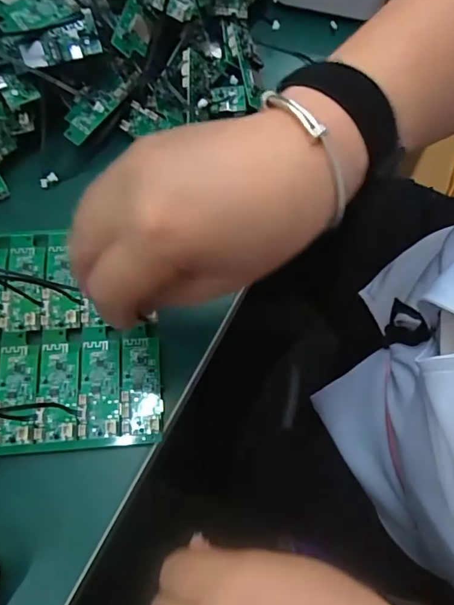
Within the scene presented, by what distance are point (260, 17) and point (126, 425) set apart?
35.6 cm

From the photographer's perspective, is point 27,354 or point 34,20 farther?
point 34,20

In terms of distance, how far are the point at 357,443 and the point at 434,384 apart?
0.170 meters

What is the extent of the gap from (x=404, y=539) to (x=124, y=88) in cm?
40.7

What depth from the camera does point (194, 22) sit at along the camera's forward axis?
0.364m

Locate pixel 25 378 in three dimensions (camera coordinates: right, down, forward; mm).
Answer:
(-121, 47, 280)

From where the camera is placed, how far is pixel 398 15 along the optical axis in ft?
0.826

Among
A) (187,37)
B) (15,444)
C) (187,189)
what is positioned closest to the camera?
(187,189)

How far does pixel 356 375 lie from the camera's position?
15.12 inches

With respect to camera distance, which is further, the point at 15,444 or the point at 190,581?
the point at 15,444

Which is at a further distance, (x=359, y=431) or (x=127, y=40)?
(x=359, y=431)

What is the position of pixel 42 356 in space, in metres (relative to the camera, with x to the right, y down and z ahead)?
(-0.113, 0.035, 0.287)

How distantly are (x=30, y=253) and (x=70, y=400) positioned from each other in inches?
4.15

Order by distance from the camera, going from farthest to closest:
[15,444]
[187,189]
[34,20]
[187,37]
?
[187,37] → [34,20] → [15,444] → [187,189]

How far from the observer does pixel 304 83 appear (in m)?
0.225

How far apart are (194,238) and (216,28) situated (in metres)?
0.290

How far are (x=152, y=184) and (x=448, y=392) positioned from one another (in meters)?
0.166

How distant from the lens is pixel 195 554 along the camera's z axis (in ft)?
0.701

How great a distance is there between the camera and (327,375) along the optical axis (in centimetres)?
44.7

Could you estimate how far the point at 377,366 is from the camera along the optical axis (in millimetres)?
376

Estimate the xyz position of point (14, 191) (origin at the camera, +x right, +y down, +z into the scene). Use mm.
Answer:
(-150, -76, 346)

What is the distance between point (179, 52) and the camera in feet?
1.170

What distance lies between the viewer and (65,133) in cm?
34.7
